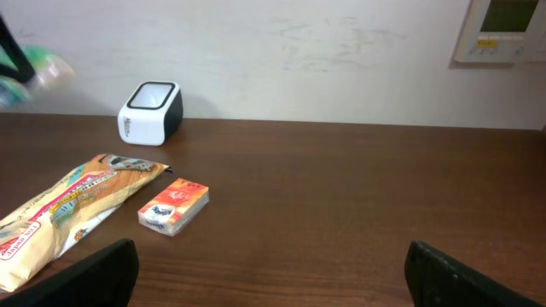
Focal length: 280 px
Operator: Please give distance of the point at (355,76) from the point at (517,69). In cm, please. Round it. Just the number.
Robot: 33
Operator: Compute the depth of the point at (263,42) in camera coordinates. In cm, please. Round it. Just the number.
Robot: 56
Operator: How distant is the point at (33,29) from the point at (430,168) in cm? Round it. Just the number.
Robot: 82
